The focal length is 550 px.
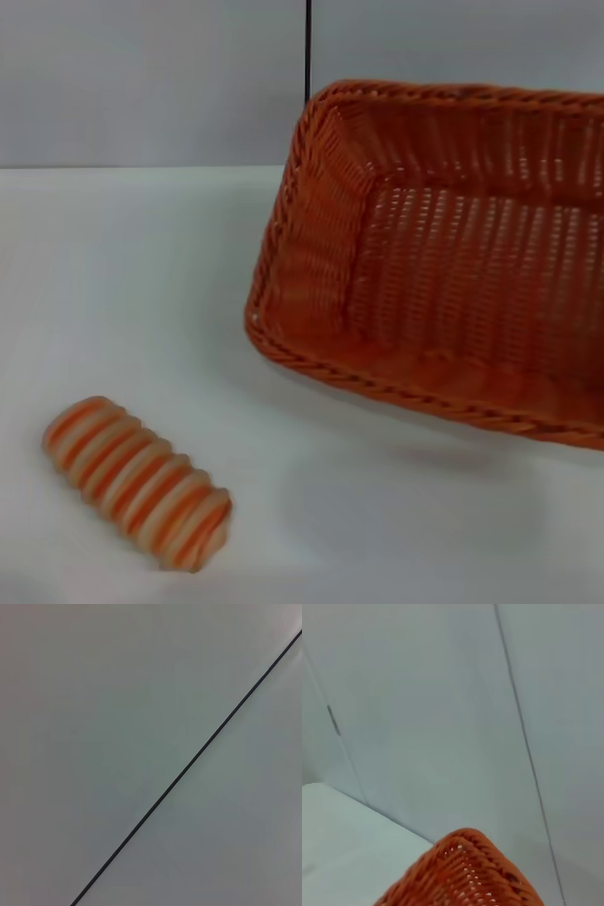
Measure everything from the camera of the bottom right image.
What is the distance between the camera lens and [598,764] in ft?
1.237

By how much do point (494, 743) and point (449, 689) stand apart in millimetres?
65

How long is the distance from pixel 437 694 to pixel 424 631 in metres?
0.061

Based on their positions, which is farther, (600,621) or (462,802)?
(462,802)

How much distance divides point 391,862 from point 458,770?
205mm

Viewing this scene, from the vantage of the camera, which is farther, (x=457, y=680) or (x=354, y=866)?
(x=354, y=866)

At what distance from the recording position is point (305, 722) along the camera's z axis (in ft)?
2.795

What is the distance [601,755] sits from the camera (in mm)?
371

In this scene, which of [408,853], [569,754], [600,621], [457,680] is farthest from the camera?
[408,853]

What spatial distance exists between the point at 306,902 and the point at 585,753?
0.432 m

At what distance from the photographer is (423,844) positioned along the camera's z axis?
695 millimetres

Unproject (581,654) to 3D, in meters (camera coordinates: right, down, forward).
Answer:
(0.080, -0.063, 0.345)

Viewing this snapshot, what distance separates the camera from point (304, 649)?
714mm

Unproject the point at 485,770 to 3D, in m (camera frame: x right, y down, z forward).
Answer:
(0.030, 0.015, 0.501)

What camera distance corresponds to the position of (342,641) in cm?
61.3

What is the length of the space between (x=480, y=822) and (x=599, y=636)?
0.271 meters

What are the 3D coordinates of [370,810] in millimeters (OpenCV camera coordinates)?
(-123, 84, 823)

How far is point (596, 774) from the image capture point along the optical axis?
38.3 centimetres

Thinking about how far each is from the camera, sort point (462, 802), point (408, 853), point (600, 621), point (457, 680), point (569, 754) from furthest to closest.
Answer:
1. point (408, 853)
2. point (462, 802)
3. point (457, 680)
4. point (569, 754)
5. point (600, 621)

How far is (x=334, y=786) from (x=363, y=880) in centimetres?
26.4

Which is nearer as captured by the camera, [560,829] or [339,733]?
[560,829]

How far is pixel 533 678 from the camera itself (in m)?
0.391

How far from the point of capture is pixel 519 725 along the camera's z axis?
0.429m
